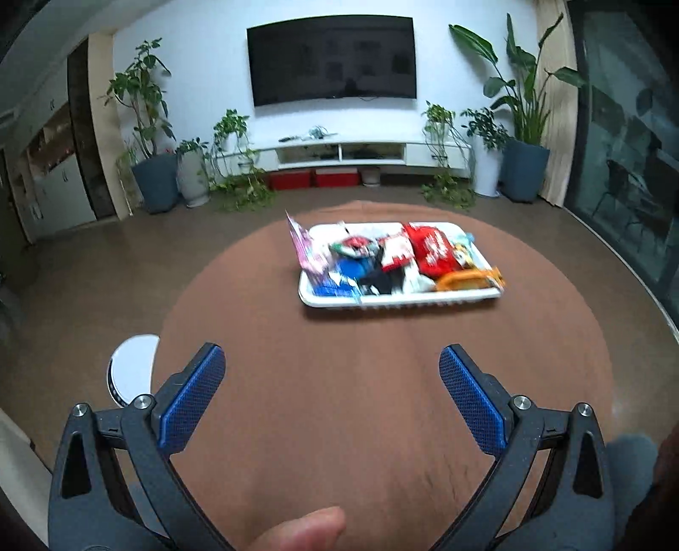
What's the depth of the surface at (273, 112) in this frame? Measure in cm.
188.3 centimetres from the camera.
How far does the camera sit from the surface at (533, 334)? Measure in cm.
It's 23.1 centimetres away.
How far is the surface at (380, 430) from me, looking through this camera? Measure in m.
Its depth is about 0.186 metres.
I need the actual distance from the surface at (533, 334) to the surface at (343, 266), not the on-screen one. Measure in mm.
Just about 254 millimetres.
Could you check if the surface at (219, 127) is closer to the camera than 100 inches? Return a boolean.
true
